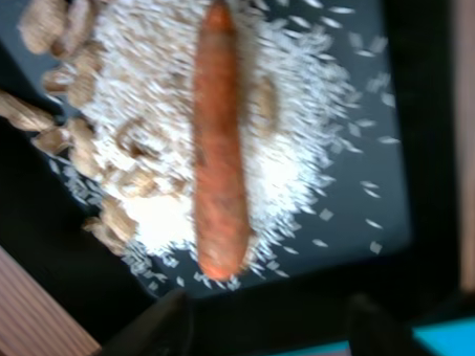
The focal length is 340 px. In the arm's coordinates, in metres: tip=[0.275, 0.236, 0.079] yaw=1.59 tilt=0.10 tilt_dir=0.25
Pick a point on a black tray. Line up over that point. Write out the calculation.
Black tray: pixel (282, 314)
Where the gripper would land: (265, 168)
Gap right in the image ≈ 0.009 m
Gap up in the image ≈ -0.086 m
Image right, in the arm's axes = (cos(yaw), sin(yaw)) = (cos(1.59), sin(1.59)) = (-0.019, 1.000)
Image up, in the arm's axes = (-sin(yaw), cos(yaw)) = (-1.000, -0.019)
Move = gap right * image right + gap up * image up = 0.009 * (-0.019, 1.000) + (-0.086) * (-1.000, -0.019) = (0.086, 0.011) m
Target = tip + move = (0.275, 0.236) + (0.086, 0.011) = (0.361, 0.247) m
Length of the move = sqrt(0.086^2 + 0.011^2) = 0.087 m
Already lined up (within 0.02 m)? 0.087 >= 0.02, so no
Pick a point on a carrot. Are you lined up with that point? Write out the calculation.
Carrot: pixel (221, 209)
Where the gripper would land: (265, 168)
Gap right in the image ≈ -0.019 m
Gap up in the image ≈ -0.007 m
Image right, in the arm's axes = (cos(yaw), sin(yaw)) = (cos(1.59), sin(1.59)) = (-0.019, 1.000)
Image up, in the arm's axes = (-sin(yaw), cos(yaw)) = (-1.000, -0.019)
Move = gap right * image right + gap up * image up = -0.019 * (-0.019, 1.000) + (-0.007) * (-1.000, -0.019) = (0.007, -0.019) m
Target = tip + move = (0.275, 0.236) + (0.007, -0.019) = (0.282, 0.217) m
Length of the move = sqrt(0.007^2 + (-0.019)^2) = 0.02025 m
Lined up (within 0.02 m)? 0.02025 >= 0.02, so no
